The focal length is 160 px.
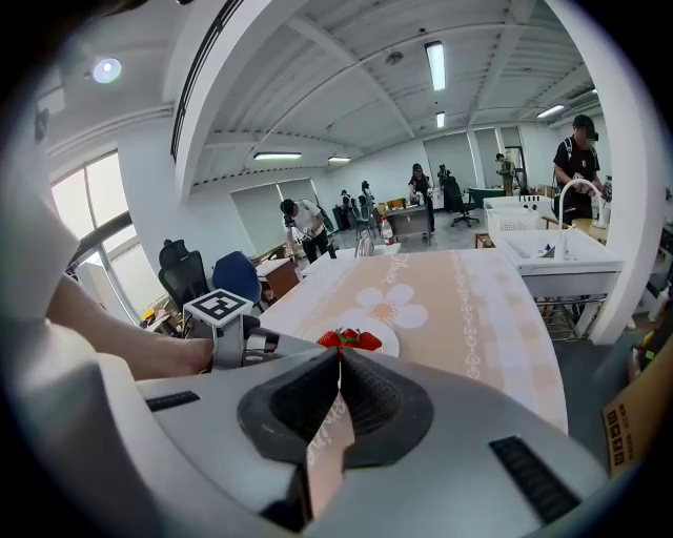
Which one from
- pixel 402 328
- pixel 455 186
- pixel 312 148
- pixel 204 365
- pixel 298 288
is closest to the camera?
pixel 204 365

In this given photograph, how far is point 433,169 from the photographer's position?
3.731m

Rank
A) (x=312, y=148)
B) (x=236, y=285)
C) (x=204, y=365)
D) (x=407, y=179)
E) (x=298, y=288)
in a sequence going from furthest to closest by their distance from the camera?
(x=407, y=179) > (x=312, y=148) > (x=236, y=285) > (x=298, y=288) > (x=204, y=365)

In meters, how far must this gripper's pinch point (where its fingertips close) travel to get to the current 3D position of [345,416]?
0.140

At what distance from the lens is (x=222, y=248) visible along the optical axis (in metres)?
3.249

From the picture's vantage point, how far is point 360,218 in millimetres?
4229

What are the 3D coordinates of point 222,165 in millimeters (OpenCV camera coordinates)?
(-2422, -2166, 2491)

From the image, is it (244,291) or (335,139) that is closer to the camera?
(244,291)

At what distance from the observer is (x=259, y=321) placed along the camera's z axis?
6.86 inches

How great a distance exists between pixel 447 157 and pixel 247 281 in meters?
5.546

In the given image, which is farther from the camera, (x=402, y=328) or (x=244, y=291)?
(x=244, y=291)

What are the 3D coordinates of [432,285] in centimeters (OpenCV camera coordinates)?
(20.4, 3.4, 31.7)

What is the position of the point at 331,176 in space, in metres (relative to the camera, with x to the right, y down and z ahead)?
(-0.257, -3.219, 4.965)

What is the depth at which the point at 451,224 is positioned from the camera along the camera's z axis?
3163mm

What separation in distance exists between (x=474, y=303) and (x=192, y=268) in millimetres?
1779

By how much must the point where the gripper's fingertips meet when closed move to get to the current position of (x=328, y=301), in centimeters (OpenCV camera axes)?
(-2.1, 2.9, 30.0)

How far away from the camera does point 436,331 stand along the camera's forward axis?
21.9cm

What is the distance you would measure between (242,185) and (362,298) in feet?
14.998

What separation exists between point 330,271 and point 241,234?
3977mm

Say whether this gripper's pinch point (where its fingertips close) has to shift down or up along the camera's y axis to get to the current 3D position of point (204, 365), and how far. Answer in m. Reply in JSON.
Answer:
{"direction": "down", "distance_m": 0.037}

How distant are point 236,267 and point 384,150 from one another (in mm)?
4992

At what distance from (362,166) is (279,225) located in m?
3.102

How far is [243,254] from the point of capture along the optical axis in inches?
53.46

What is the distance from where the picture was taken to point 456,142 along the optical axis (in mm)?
3110

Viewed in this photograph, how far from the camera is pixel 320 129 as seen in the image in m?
2.742

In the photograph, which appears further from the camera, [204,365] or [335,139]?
[335,139]

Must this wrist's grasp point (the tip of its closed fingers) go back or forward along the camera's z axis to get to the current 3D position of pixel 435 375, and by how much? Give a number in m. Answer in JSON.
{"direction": "back", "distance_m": 0.046}
